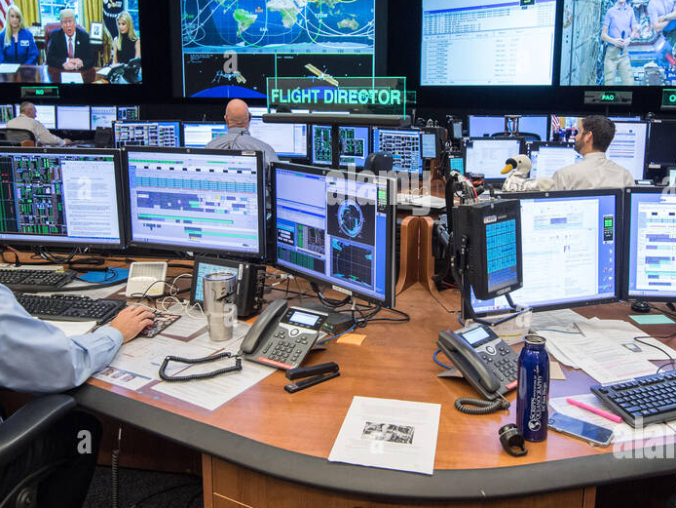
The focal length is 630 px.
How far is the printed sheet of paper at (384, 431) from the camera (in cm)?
138.3
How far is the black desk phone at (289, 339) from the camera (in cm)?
181.7
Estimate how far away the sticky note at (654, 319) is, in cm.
214.1
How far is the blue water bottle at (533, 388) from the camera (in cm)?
136.1
